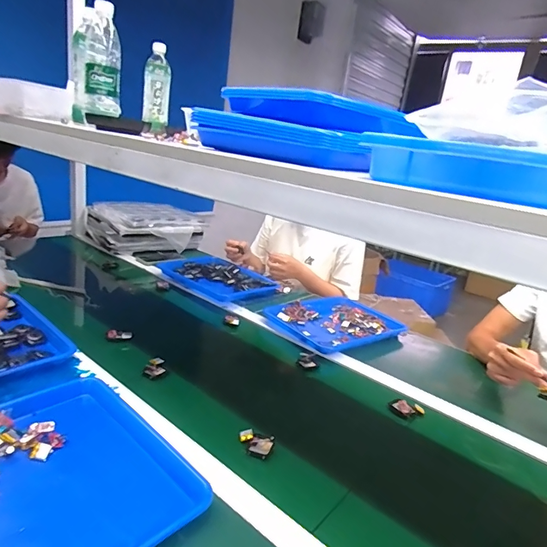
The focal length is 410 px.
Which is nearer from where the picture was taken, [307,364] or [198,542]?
[198,542]

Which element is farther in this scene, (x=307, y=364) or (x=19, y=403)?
(x=307, y=364)

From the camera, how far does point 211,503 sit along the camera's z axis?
483 millimetres

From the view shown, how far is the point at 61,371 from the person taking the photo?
717mm

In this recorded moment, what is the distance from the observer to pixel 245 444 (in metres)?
0.618

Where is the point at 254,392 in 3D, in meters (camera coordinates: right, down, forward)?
(-0.067, 0.417, 1.443)

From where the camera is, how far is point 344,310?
1122mm

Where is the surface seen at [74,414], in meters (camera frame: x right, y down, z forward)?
(-0.299, 0.212, 0.621)

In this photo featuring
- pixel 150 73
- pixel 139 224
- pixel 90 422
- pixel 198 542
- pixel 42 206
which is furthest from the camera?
pixel 42 206

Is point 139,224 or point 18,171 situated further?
point 18,171

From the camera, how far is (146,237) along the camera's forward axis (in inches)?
54.10

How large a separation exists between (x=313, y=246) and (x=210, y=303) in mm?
405

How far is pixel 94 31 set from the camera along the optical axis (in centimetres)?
74.6

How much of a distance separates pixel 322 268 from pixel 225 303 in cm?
38.1

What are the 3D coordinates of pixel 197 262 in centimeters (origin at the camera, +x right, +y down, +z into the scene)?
(-24.0, -3.5, 129.8)

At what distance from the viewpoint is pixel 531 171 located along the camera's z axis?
0.344m

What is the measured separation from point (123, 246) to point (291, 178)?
104.3cm

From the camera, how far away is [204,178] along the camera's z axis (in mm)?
508

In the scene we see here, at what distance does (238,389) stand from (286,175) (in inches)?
45.51

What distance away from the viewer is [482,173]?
363 mm

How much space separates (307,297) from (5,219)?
119.1cm

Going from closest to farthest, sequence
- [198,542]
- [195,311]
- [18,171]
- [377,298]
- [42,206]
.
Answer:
[198,542], [195,311], [18,171], [42,206], [377,298]

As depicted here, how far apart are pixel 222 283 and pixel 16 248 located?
984mm
